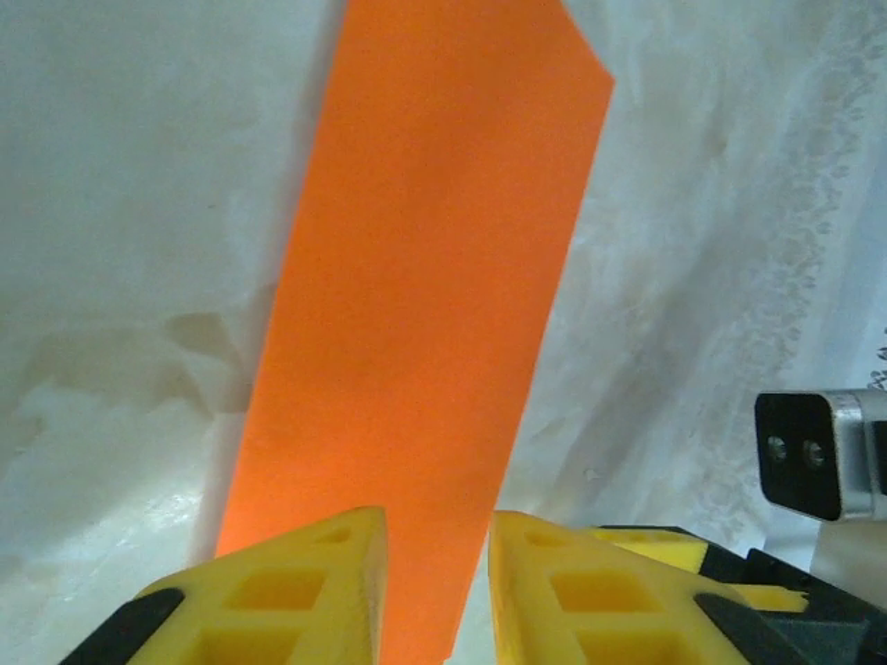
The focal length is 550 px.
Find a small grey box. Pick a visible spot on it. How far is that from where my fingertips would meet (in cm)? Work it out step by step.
Where the fingertips would meet: pixel (439, 536), depth ~ 9.4 cm
Small grey box: pixel (818, 471), depth ~ 17.9 cm
Forward = object depth - fingertip depth = 17.9 - 9.4 = 8.5 cm
Right of the fingertips ~ 12.7 cm
Down from the fingertips ~ 1.0 cm
Straight-line distance = sqrt(forward**2 + right**2 + down**2) = sqrt(8.5**2 + 12.7**2 + 1.0**2) = 15.3 cm
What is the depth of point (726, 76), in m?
0.225
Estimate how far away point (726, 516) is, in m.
0.415
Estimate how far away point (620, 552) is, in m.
0.074
